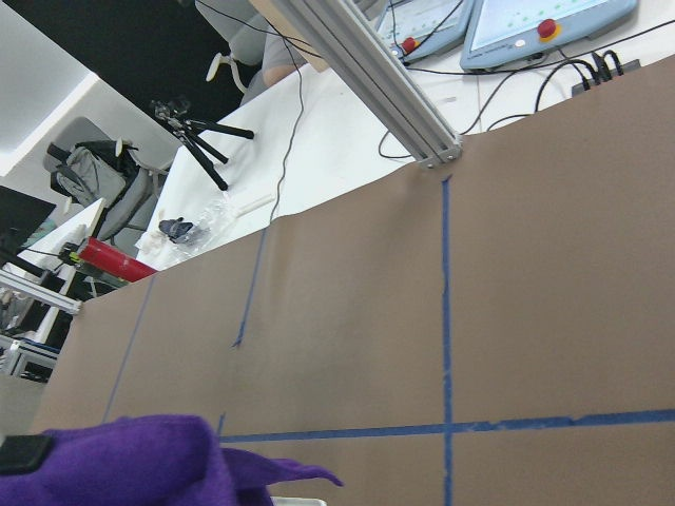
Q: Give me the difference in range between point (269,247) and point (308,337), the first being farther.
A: 185 millimeters.
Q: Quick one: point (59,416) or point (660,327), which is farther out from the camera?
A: Point (59,416).
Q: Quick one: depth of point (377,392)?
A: 611 millimeters.
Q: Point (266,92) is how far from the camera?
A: 1548 millimeters.
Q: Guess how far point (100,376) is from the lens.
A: 1135 millimeters.
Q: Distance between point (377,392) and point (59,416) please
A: 945 millimeters.
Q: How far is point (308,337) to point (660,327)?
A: 455 millimeters.
